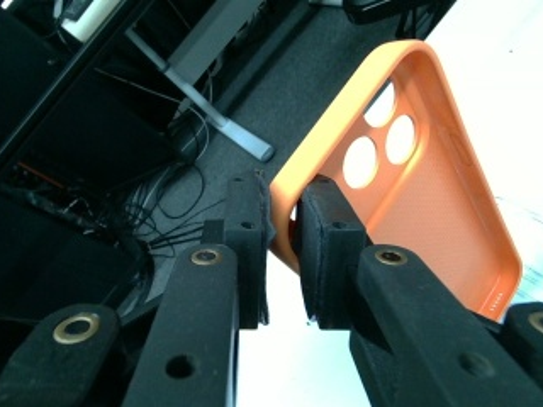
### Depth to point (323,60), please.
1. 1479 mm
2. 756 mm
1.

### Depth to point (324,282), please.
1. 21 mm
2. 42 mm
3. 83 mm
3.

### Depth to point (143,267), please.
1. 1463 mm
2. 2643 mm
1.

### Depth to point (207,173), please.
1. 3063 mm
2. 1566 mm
2.

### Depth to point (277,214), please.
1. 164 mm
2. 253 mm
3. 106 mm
3.

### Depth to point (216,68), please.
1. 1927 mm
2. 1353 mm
1.

